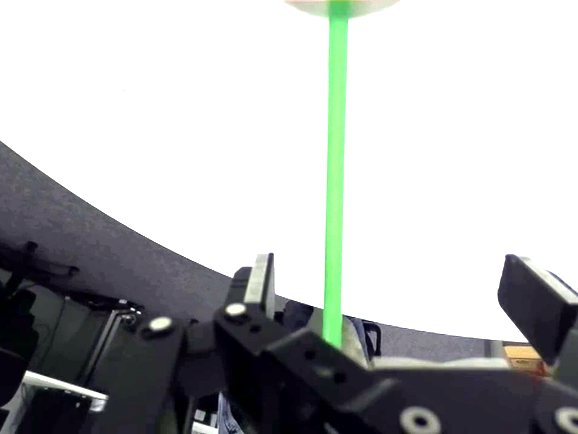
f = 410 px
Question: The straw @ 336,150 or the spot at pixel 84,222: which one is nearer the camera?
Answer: the straw @ 336,150

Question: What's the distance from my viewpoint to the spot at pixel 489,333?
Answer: roughly 67.6 centimeters

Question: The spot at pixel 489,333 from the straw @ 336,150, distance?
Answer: roughly 64.9 centimeters

